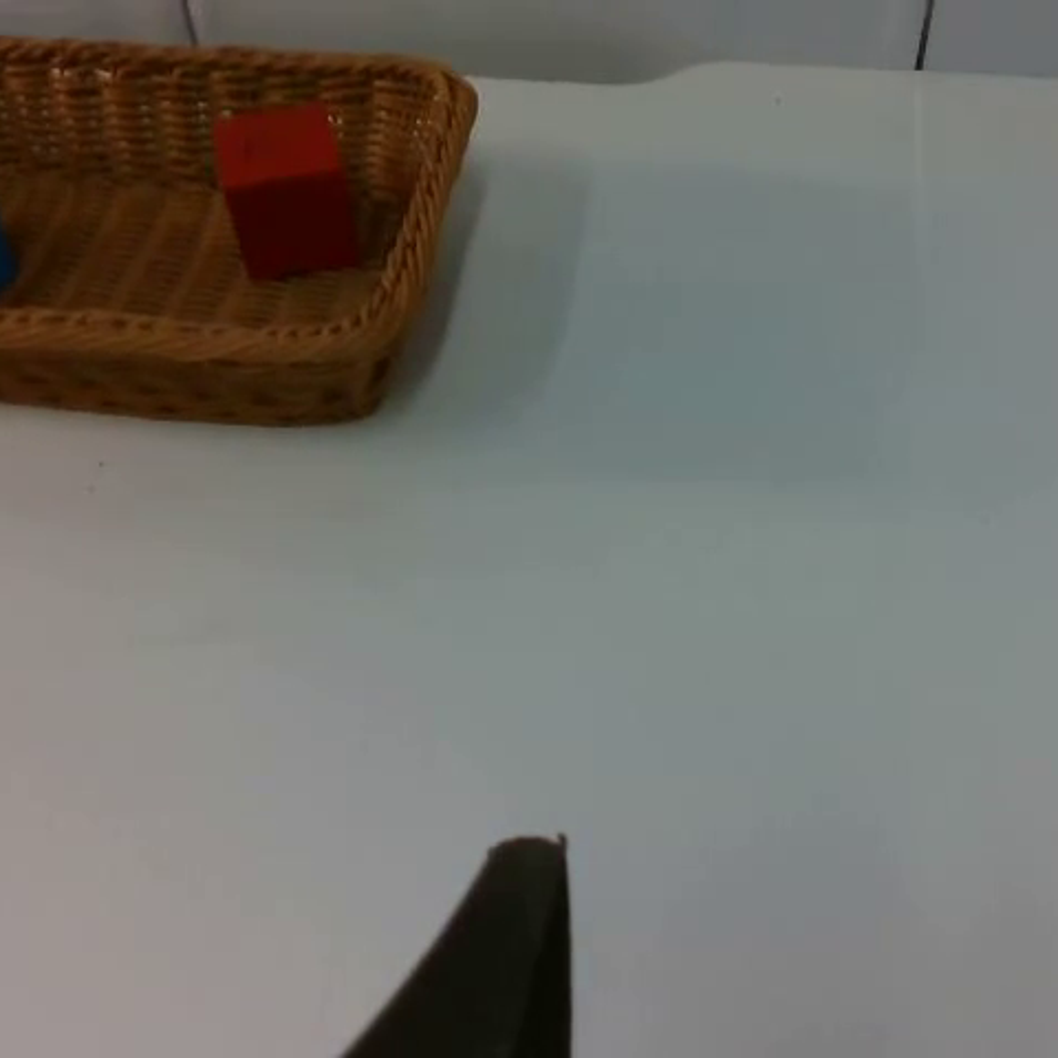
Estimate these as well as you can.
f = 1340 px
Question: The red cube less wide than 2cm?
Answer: No

